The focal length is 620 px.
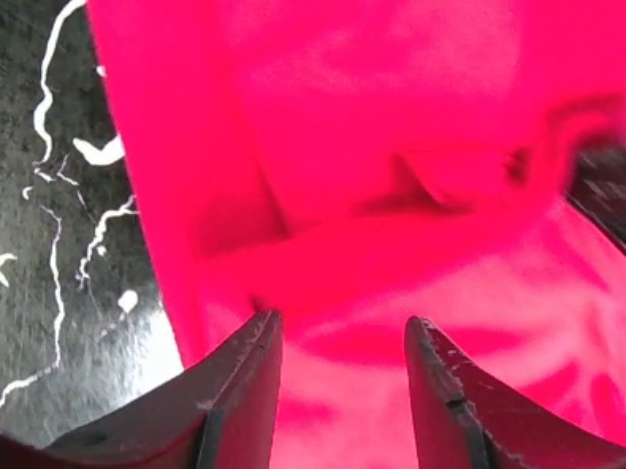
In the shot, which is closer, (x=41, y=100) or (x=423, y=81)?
(x=41, y=100)

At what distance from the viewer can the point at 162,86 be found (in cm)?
18.9

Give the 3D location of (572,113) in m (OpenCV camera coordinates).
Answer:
(0.093, -0.043, 0.216)

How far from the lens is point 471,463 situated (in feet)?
0.240

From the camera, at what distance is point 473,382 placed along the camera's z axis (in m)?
0.099

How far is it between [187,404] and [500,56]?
6.95 inches

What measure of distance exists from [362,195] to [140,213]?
0.234 feet

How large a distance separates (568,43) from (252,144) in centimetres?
11.9

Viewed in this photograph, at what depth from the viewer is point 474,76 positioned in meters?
0.215

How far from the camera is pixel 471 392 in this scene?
9.5 centimetres

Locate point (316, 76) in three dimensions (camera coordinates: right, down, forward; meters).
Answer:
(0.001, -0.049, 0.195)

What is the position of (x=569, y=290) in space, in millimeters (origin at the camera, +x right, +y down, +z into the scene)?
(101, 22, 237)

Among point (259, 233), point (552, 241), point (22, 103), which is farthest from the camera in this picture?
point (552, 241)

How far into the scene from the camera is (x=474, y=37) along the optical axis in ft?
0.697

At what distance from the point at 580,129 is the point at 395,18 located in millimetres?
75

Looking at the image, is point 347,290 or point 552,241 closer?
point 347,290

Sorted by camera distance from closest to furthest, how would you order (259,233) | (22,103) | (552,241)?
(22,103)
(259,233)
(552,241)

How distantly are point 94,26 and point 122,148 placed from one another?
3.6 cm

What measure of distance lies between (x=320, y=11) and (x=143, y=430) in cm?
14.9

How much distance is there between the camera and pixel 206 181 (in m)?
0.198

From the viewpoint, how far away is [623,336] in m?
0.264

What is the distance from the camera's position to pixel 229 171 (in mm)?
199

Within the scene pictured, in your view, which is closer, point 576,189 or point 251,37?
point 251,37
